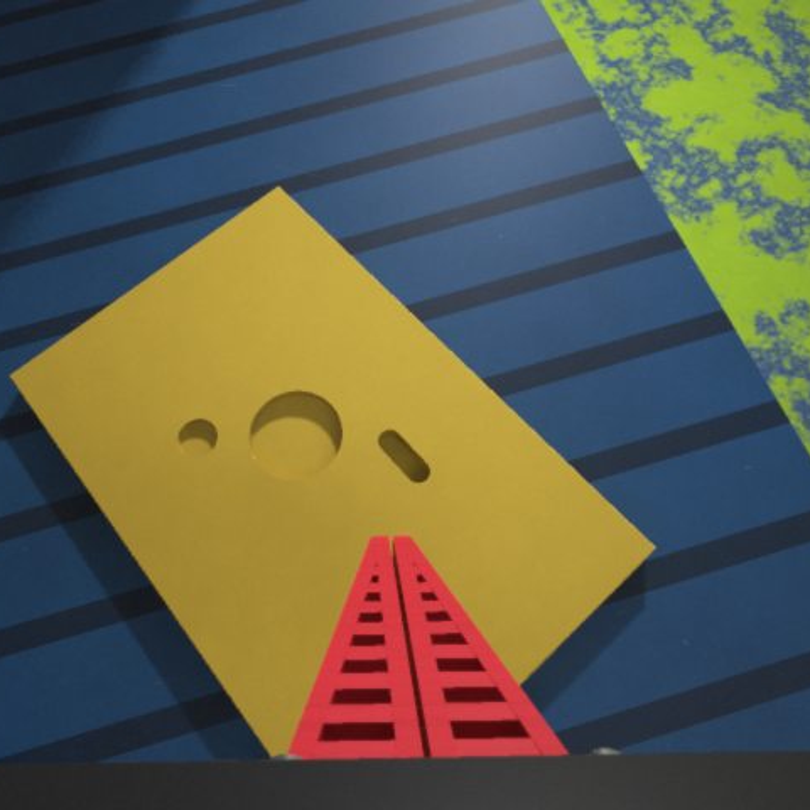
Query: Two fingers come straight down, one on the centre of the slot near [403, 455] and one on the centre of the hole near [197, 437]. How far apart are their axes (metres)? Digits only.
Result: 0.081
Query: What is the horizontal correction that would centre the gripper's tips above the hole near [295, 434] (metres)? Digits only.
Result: 0.064
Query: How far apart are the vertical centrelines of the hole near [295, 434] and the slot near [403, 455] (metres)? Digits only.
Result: 0.043
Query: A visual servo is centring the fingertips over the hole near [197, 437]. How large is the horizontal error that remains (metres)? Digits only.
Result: 0.091
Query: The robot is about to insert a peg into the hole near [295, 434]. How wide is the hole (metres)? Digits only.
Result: 0.037
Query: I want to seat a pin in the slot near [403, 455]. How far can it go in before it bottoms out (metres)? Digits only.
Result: 0.009
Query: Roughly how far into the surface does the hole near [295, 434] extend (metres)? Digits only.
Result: 0.005
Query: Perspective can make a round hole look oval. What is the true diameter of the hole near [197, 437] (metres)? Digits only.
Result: 0.016
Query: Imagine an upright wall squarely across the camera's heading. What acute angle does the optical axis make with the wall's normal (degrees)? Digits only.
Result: 69
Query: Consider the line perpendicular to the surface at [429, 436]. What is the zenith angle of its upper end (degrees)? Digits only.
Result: 0
